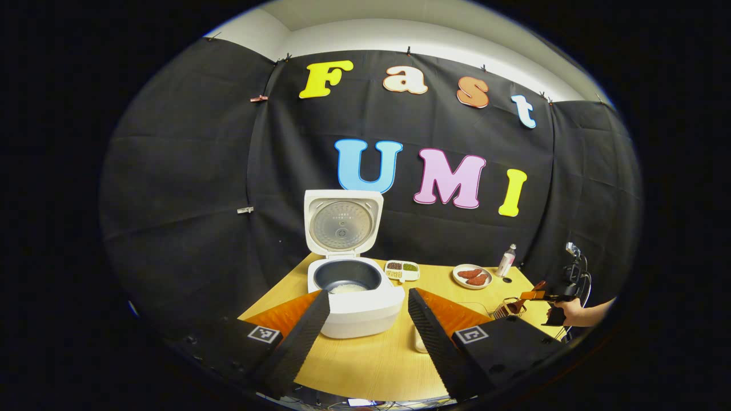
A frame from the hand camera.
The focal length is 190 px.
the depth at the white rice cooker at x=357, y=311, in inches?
roughly 13.0 in
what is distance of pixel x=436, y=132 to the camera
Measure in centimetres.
roughly 79.0 cm
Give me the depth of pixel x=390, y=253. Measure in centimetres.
roughly 97.7 cm
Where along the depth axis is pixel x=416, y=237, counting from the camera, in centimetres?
roughly 93.9 cm
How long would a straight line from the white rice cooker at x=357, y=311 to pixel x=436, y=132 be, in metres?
roughly 0.903 m
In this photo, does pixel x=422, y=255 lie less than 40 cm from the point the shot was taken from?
no
